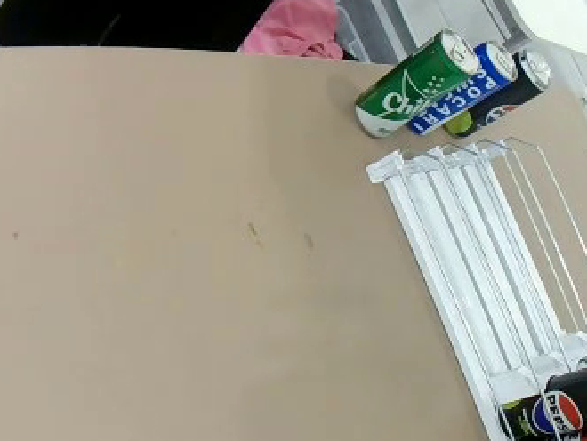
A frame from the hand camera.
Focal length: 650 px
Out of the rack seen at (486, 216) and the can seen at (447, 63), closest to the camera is the can.
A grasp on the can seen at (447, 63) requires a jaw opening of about 44 mm.
